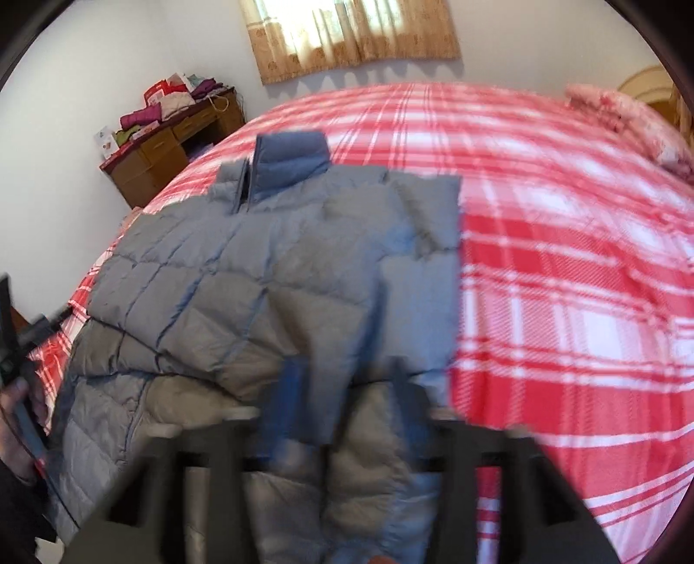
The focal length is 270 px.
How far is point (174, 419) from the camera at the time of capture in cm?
13.7

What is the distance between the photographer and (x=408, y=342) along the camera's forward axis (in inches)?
5.21

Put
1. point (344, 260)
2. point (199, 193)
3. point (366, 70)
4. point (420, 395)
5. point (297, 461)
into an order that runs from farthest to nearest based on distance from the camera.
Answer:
point (366, 70) > point (199, 193) > point (344, 260) > point (297, 461) > point (420, 395)

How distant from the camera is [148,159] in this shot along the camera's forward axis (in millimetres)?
1179

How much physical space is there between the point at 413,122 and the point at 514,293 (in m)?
0.45

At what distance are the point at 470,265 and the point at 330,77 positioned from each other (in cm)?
212.1

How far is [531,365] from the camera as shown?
0.439 feet

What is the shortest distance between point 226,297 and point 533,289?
23.5 centimetres

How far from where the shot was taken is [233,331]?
6.46 inches

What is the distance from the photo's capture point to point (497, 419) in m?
0.12

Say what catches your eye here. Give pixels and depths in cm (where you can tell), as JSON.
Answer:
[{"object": "red plaid bedspread", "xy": [563, 260], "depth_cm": 17.2}, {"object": "grey-blue puffer jacket", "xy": [217, 281], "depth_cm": 20.3}, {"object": "pink pillow", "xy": [625, 117]}]

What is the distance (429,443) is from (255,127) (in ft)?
3.20

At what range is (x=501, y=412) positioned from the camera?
0.405 ft

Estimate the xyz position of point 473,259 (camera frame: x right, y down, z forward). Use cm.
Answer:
(11.1, -3.0, 19.9)

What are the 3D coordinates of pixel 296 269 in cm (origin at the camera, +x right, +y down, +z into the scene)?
(-2.8, -1.8, 17.7)

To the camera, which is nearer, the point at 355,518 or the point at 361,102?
the point at 355,518

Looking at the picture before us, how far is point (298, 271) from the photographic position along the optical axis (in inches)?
6.87

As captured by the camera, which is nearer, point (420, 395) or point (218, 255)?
point (420, 395)
